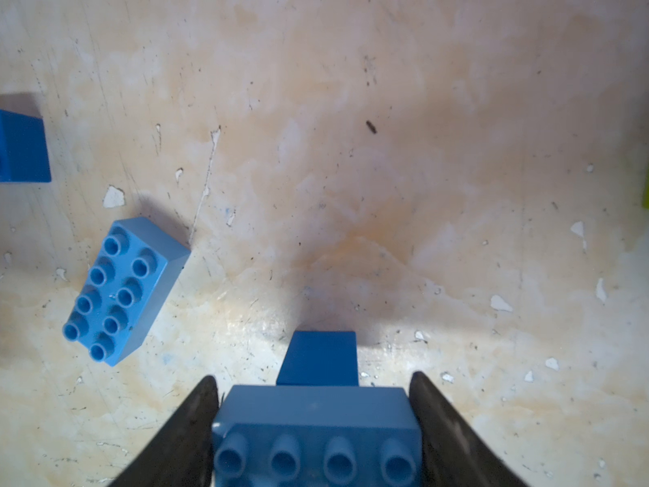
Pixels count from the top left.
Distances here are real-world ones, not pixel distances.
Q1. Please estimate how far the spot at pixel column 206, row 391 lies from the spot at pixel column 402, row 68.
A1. The distance separating the spot at pixel column 206, row 391 and the spot at pixel column 402, row 68 is roughly 13.9 cm.

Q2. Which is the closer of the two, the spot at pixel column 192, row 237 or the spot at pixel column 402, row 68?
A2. Of the spot at pixel column 402, row 68 and the spot at pixel column 192, row 237, the one nearer the lens is the spot at pixel column 402, row 68.

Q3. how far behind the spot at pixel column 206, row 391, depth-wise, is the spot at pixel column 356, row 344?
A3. The camera's distance to the spot at pixel column 356, row 344 is greater than its distance to the spot at pixel column 206, row 391 by 5.4 cm.

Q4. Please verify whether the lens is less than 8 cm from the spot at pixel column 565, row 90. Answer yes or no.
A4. No.

